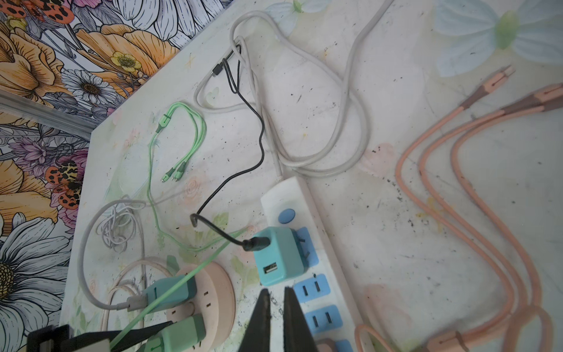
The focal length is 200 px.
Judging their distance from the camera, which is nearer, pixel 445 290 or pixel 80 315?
pixel 445 290

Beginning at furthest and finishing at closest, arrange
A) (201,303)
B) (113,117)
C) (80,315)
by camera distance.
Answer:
(113,117)
(80,315)
(201,303)

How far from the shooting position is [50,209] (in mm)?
599

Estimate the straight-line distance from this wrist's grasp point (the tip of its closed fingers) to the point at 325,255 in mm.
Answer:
97

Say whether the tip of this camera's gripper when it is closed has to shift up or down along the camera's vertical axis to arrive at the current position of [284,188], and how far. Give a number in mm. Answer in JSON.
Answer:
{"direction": "up", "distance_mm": 47}

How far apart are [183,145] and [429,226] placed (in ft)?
1.275

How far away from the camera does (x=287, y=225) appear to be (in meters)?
0.204

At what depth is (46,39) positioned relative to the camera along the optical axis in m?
0.447

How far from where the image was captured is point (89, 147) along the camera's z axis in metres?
0.660

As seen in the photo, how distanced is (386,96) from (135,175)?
0.507m

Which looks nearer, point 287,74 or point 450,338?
point 450,338

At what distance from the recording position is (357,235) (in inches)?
7.68

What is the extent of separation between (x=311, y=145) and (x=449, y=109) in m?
0.129

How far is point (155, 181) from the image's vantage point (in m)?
0.405

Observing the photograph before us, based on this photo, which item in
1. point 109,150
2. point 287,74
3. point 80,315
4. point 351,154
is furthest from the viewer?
point 109,150

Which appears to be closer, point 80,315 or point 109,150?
point 80,315

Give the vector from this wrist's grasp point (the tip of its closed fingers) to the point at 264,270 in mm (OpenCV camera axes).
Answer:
(-8, 13, 64)

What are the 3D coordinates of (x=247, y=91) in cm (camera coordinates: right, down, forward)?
(-4.5, -14.1, 31.5)

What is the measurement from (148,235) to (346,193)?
37.3cm

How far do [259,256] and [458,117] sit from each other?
0.204 meters

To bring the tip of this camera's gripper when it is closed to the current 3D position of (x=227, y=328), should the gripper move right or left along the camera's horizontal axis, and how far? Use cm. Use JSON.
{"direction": "left", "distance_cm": 5.8}

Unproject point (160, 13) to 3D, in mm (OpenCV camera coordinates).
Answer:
(-247, -347, 425)

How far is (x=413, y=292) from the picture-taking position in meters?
0.165

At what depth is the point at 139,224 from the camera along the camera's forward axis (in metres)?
0.407

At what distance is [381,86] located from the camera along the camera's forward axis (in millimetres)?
209

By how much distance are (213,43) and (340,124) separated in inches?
13.02

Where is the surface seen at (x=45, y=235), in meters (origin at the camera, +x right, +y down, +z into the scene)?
(-0.678, 0.132, 0.578)
